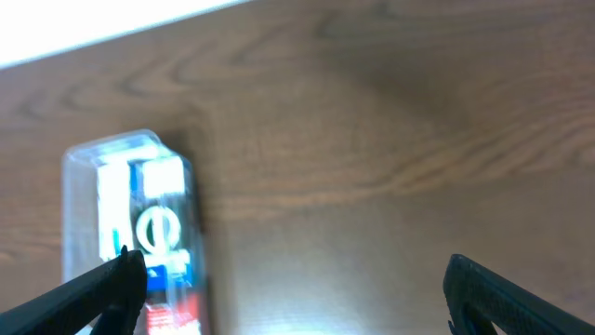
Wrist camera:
depth from camera for the spot at pixel (x=219, y=224) 427 mm
depth from camera for the spot at pixel (x=44, y=93) 523 mm
depth from camera for the spot at pixel (x=216, y=189) 437 mm
